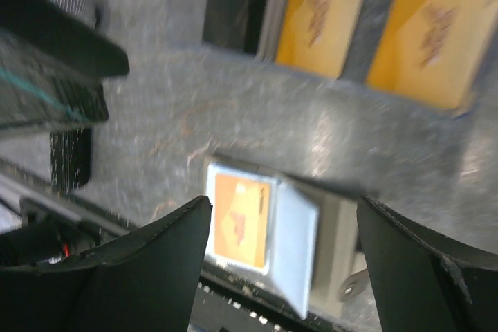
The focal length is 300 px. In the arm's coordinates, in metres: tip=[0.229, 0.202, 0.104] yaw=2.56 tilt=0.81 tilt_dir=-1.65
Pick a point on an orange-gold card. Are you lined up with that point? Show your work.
Orange-gold card: at (319, 20)
Where the gripper would land if lowered vertically: (342, 167)
Offset right in the image ≈ -0.017 m
Offset up in the image ≈ 0.107 m
Image right, in the arm's axes = (cos(yaw), sin(yaw)) = (cos(2.56), sin(2.56)) = (-0.836, 0.549)
Image up, in the arm's axes = (-sin(yaw), cos(yaw)) = (-0.549, -0.836)
Move = offset right * image right + offset up * image up = -0.017 * (-0.836, 0.549) + 0.107 * (-0.549, -0.836) = (-0.045, -0.099) m
Goal = tip + move = (0.229, 0.202) + (-0.045, -0.099) = (0.184, 0.103) m
Distance to move = sqrt((-0.045)^2 + (-0.099)^2) = 0.109 m
Lined up (within 0.02 m)? 0.109 >= 0.02, so no
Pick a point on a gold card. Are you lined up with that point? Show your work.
Gold card: at (439, 31)
Where the gripper would land if lowered vertically: (342, 167)
Offset right in the image ≈ 0.062 m
Offset up in the image ≈ 0.088 m
Image right, in the arm's axes = (cos(yaw), sin(yaw)) = (cos(2.56), sin(2.56)) = (-0.836, 0.549)
Image up, in the arm's axes = (-sin(yaw), cos(yaw)) = (-0.549, -0.836)
Move = offset right * image right + offset up * image up = 0.062 * (-0.836, 0.549) + 0.088 * (-0.549, -0.836) = (-0.100, -0.040) m
Goal = tip + move = (0.229, 0.202) + (-0.100, -0.040) = (0.129, 0.162) m
Distance to move = sqrt((-0.100)^2 + (-0.040)^2) = 0.108 m
Lined up (within 0.02 m)? 0.108 >= 0.02, so no
